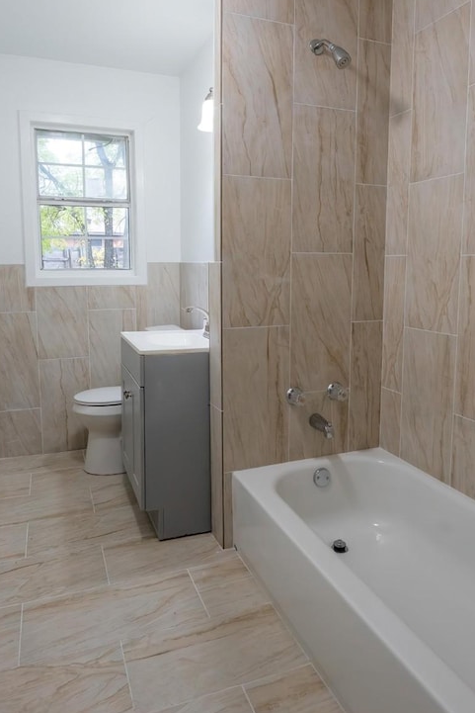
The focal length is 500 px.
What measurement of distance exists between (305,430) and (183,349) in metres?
0.68

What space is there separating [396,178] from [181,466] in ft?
5.42

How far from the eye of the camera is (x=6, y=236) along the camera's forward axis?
123 inches

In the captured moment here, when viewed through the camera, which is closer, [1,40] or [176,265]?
[1,40]

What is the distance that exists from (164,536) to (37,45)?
2835 millimetres

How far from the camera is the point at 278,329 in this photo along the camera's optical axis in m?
2.19

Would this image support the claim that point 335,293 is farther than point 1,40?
No

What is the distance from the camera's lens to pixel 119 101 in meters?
3.24

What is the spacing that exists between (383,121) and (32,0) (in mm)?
1791

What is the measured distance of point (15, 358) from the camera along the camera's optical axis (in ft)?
10.6

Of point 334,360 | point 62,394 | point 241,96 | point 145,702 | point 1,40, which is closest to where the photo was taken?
point 145,702

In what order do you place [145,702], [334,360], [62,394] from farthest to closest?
[62,394] > [334,360] > [145,702]

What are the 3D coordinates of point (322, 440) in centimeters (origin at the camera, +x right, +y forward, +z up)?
(40, 236, -39)

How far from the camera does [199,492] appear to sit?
7.79 feet

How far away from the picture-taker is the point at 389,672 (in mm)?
1223

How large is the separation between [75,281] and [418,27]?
2434mm

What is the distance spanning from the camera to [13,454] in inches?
131

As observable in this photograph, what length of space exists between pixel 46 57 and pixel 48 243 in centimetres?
116

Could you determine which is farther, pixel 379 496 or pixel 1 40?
pixel 1 40

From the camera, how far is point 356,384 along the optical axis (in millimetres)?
2396

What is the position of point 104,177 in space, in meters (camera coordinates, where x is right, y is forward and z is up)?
(-0.93, 3.39, 1.25)

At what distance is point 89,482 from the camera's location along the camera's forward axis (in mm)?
2979

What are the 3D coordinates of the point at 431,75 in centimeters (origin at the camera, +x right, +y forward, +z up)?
(80, 197, 116)
